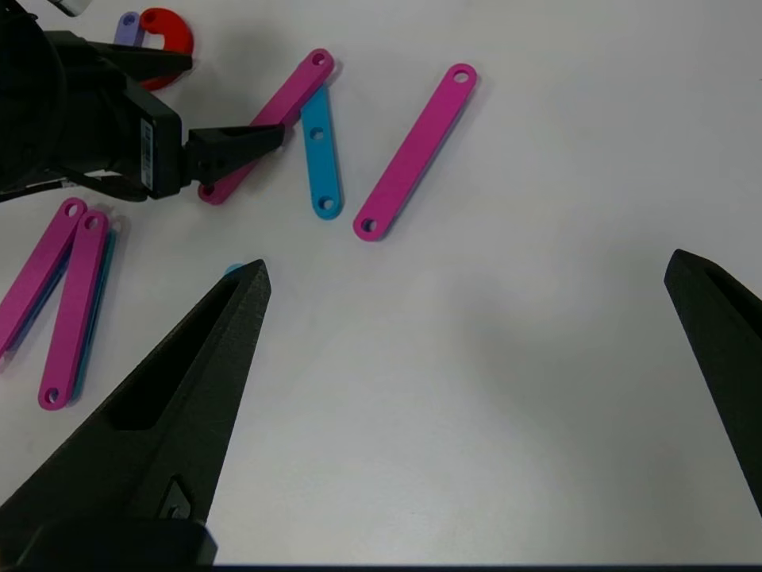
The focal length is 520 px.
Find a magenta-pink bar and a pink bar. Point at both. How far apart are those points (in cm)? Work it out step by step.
Magenta-pink bar: pixel (91, 233), depth ≈ 33.6 cm
Pink bar: pixel (13, 311), depth ≈ 33.1 cm
Gap in the image plane ≈ 7.0 cm
Depth gap = 33.6 − 33.1 = 0.5 cm
Total distance = √(gap in the image plane² + depth gap²) = √(7.0² + 0.5²) = 7.0 cm
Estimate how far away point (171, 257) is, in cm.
33.7
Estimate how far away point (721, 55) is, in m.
0.318
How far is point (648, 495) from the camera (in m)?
0.260
